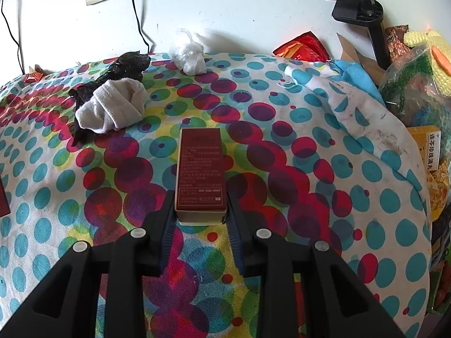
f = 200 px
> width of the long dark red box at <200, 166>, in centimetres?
2.8
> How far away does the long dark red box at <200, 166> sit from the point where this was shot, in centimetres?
11.6
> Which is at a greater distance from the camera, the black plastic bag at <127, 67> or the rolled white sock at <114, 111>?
black plastic bag
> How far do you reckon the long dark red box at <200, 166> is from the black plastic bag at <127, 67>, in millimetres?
153
